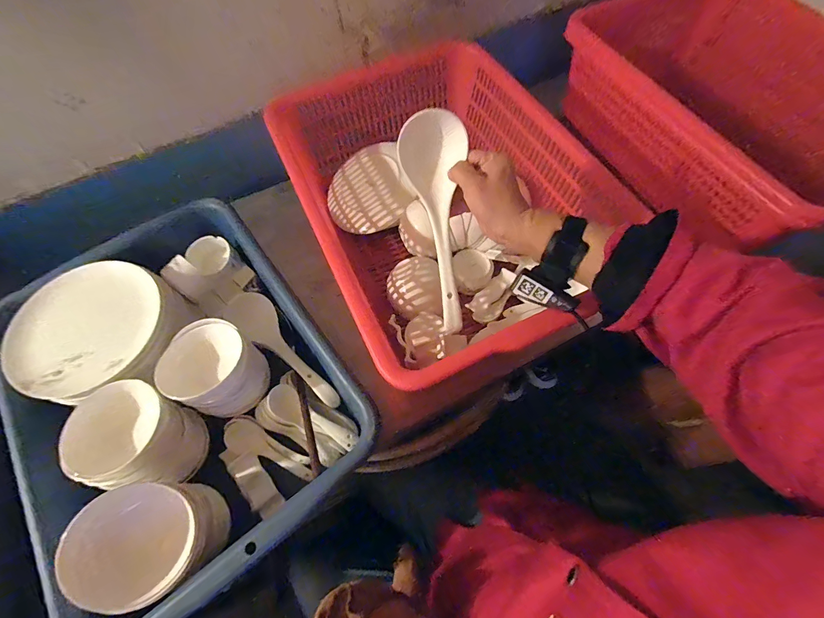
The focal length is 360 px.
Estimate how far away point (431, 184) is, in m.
0.398
